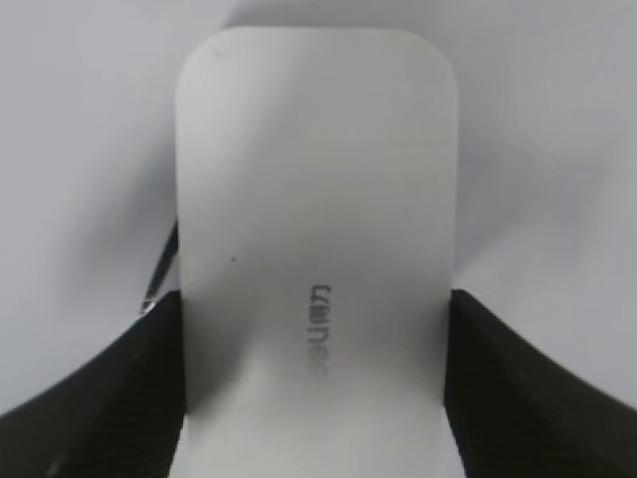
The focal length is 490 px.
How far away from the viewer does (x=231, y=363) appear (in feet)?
0.351

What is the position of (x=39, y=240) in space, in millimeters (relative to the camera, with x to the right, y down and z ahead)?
(-85, 6, 148)

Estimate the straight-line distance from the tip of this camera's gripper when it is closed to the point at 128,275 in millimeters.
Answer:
67

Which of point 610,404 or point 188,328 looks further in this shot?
point 188,328

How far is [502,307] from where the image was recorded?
0.547 ft

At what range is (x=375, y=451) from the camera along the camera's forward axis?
11.3 cm

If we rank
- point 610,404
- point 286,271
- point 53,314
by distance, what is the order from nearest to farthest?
point 610,404 → point 286,271 → point 53,314

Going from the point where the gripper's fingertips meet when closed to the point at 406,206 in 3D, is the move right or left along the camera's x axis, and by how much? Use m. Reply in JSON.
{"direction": "right", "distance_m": 0.019}

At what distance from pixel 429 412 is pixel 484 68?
103 millimetres

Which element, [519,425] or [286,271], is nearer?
[519,425]

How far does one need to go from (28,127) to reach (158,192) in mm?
40

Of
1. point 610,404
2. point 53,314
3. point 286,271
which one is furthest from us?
point 53,314

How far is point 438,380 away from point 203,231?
2.45 inches

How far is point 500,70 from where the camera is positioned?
154 millimetres

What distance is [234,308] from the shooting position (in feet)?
0.344

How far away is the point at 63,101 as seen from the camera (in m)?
0.143

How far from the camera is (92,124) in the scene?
0.145m

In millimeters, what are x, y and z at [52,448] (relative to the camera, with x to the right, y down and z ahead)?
(-34, 29, 62)

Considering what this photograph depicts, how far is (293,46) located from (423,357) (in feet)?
0.238

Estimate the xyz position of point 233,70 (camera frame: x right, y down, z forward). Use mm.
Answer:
(-18, -31, 100)

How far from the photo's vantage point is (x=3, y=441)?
0.063 meters

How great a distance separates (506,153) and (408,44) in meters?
0.073

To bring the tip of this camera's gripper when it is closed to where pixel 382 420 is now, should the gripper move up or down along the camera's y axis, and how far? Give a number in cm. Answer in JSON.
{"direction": "down", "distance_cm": 2.0}

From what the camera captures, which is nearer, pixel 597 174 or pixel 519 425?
pixel 519 425

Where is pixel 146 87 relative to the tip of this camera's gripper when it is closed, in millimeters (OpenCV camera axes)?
(-50, -65, 23)

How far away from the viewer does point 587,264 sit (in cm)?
16.7

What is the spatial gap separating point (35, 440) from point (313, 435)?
0.204 ft
